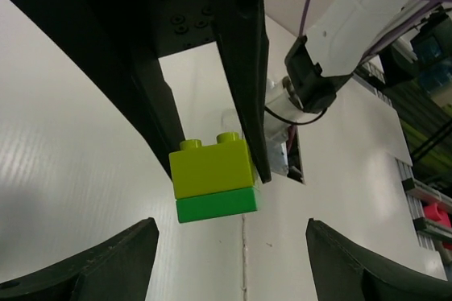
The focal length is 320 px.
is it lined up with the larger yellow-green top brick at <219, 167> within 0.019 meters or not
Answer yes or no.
no
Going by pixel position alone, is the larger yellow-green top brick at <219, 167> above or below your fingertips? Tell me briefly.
In the photo, the larger yellow-green top brick at <219, 167> is above the fingertips.
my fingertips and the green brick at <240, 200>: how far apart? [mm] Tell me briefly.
Measured at the fingertips, my distance to the green brick at <240, 200> is 30 millimeters.
